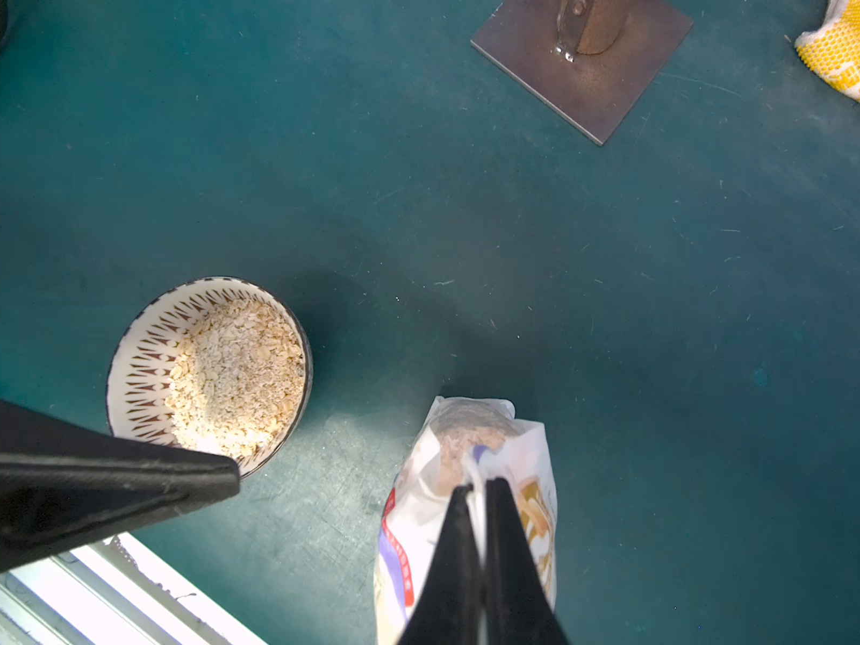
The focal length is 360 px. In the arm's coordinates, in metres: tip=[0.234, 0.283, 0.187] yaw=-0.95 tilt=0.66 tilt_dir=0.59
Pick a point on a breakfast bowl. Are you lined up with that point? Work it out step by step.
Breakfast bowl: pixel (133, 357)
Where the gripper would land if it went straight down: (460, 433)
Offset right in the image ~ -0.199 m
Offset up in the image ~ 0.045 m
Image right, in the arm's axes = (cos(yaw), sin(yaw)) = (cos(-0.95), sin(-0.95)) = (0.582, -0.813)
Image up, in the arm's axes = (-sin(yaw), cos(yaw)) = (0.813, 0.582)
Move = offset right * image right + offset up * image up = -0.199 * (0.582, -0.813) + 0.045 * (0.813, 0.582) = (-0.079, 0.188) m
Target = tip + move = (0.234, 0.283) + (-0.079, 0.188) = (0.155, 0.471) m
Distance to move = sqrt((-0.079)**2 + 0.188**2) = 0.204 m
Lined up (within 0.02 m)? 0.204 >= 0.02, so no
